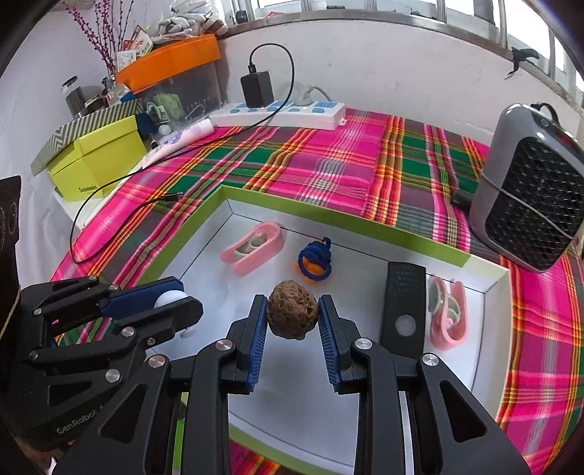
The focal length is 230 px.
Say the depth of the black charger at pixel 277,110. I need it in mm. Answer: 314
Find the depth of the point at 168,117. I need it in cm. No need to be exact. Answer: 41
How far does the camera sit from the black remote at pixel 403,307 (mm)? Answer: 113
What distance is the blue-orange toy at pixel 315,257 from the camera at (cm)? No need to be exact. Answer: 15
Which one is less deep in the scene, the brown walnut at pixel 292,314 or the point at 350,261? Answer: brown walnut at pixel 292,314
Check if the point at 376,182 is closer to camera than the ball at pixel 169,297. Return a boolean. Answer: False
